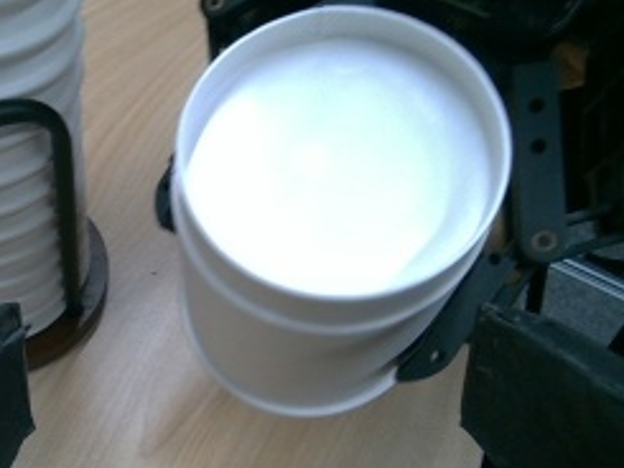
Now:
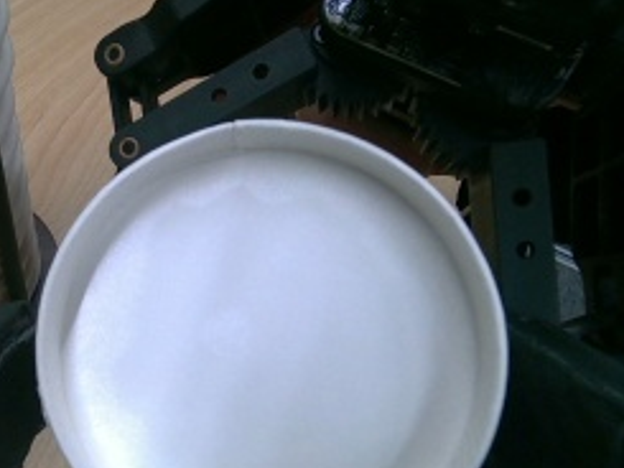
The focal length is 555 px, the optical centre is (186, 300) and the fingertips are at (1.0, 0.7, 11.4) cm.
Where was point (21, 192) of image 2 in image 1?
[81, 188]
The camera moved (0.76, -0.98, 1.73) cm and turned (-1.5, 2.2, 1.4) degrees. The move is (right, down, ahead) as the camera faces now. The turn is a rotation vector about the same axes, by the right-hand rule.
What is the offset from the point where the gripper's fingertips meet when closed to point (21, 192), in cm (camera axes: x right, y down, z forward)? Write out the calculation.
Same point in image 1: (81, 188)
Lens distortion: small
Corrected for the turn = (81, 188) rotated by (1.5, -2.2, -1.4) degrees = (55, 175)
Parallax in x = 55 − 21 = 34 px
Pixels from centre = 55 − 186 = -131 px
Depth = (focal length × move right − pixels from centre × move ahead) / parallax = (555 × 0.76 − (-131) × 1.73) / 34 = (421.8 − (-226.63)) / 34 = 648.43 / 34 = 19.1 cm
Right of the camera = (x − centre x) × depth / focal length = (21 − 186) × 19.1 / 555 = -5.7 cm
Down from the camera = (y − centre y) × depth / focal length = (192 − 300) × 19.1 / 555 = -3.7 cm
From the fingertips = (right, down, depth) − fingertips = (-5.7, -3.7, 19.1) − (1.0, 0.7, 11.4) = (-6.7, -4.4, 7.7) cm
Between the fingers? no
